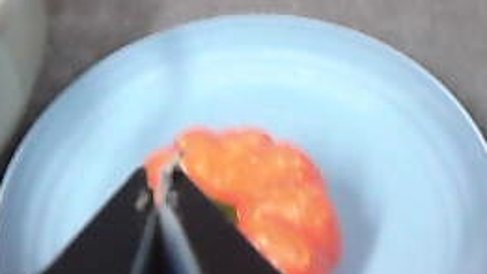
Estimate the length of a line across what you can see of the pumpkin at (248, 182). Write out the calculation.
True span: about 7.1 cm
Edges: (179, 134), (342, 247)
Apparent span = sqrt((342 - 179)^2 + (247 - 134)^2) = 198 px
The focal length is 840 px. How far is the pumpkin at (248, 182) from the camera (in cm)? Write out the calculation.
Depth = focal length * true span / apparent span = 840 * 7.1 / 198 = 30.1 cm
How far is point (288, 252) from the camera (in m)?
0.282
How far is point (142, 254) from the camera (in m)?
0.104
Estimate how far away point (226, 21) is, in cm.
39.6
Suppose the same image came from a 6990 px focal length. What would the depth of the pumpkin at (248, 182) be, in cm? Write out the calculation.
Depth = focal length * true span / apparent span = 6990 * 7.1 / 198 = 250.7 cm
